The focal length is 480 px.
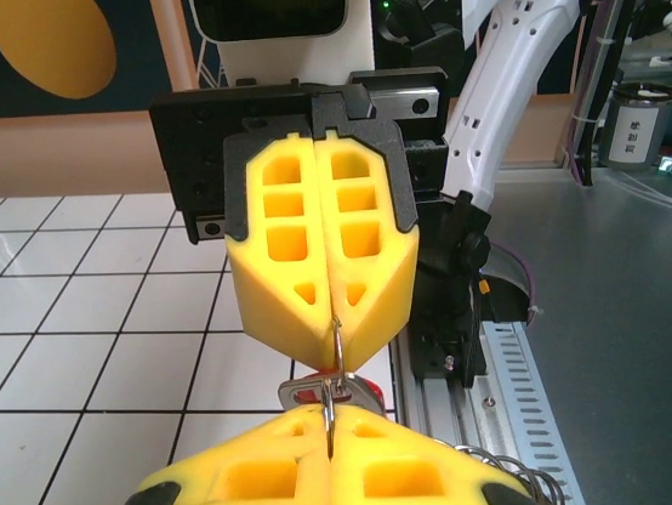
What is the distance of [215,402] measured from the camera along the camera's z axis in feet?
1.49

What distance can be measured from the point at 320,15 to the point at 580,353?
0.46 metres

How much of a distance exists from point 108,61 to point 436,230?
0.56 metres

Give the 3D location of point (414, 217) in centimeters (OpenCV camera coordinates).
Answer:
(2.1, -0.9, 12.8)

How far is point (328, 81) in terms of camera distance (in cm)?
17.2

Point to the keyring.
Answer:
[340,357]

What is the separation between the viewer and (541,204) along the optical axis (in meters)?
0.69

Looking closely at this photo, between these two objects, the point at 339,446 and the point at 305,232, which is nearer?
the point at 339,446

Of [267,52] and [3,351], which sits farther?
[3,351]

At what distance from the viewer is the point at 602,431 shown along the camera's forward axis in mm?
420

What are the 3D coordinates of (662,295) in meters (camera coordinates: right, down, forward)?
(0.363, 0.048, 0.541)

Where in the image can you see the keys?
(372, 392)

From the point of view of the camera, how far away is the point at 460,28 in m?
0.28

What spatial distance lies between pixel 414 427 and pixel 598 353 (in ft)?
0.68

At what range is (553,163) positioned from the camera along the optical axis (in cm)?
76.3

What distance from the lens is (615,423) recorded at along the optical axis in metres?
0.42

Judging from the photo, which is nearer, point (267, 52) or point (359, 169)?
point (359, 169)

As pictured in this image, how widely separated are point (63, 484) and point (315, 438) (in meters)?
0.43

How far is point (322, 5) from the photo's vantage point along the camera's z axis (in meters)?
0.14
